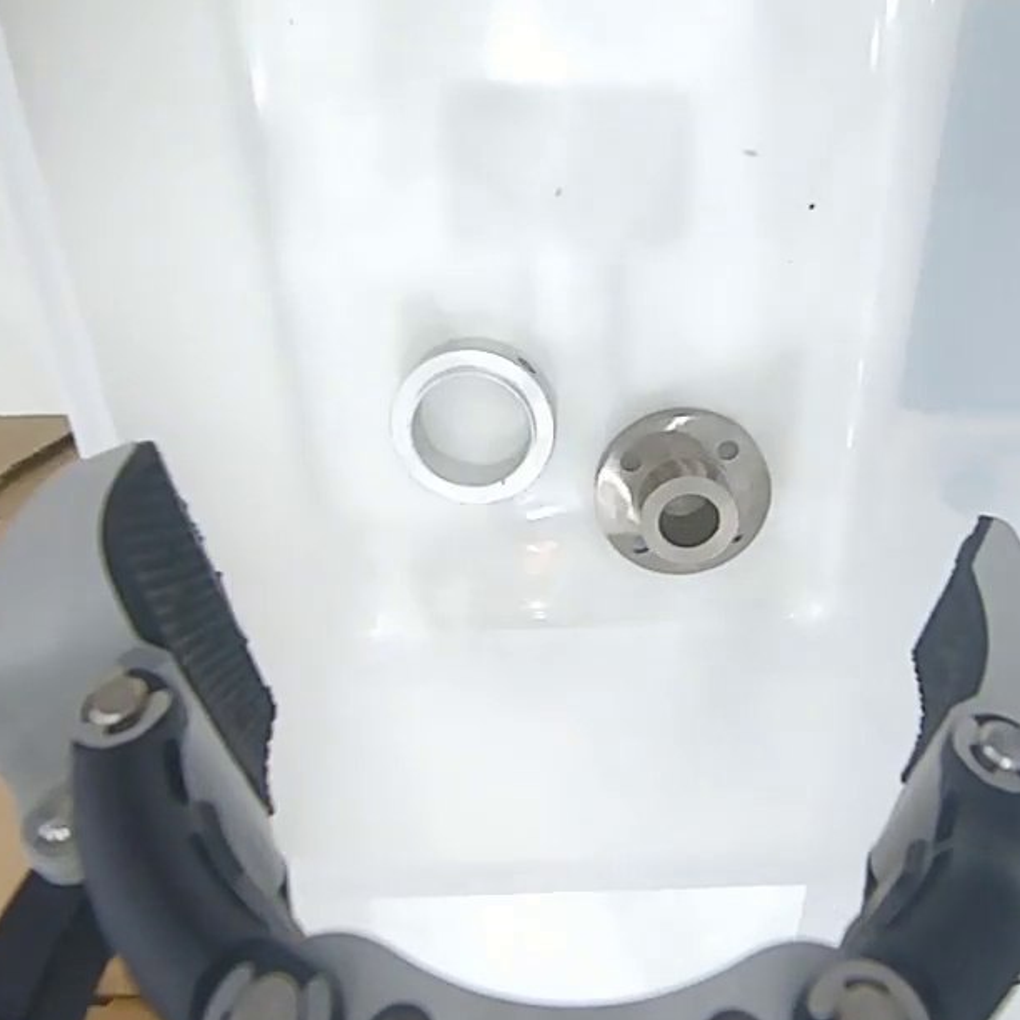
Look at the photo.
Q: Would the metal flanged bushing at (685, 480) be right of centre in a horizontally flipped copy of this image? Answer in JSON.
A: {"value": "no"}
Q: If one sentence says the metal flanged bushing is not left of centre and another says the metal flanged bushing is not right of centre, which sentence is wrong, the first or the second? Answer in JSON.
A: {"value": "the second"}
